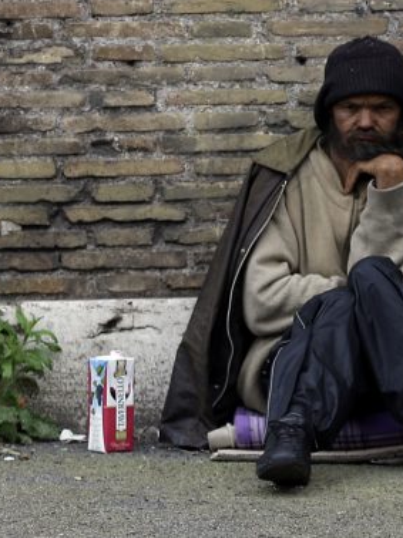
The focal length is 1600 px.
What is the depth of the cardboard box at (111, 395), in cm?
582.4
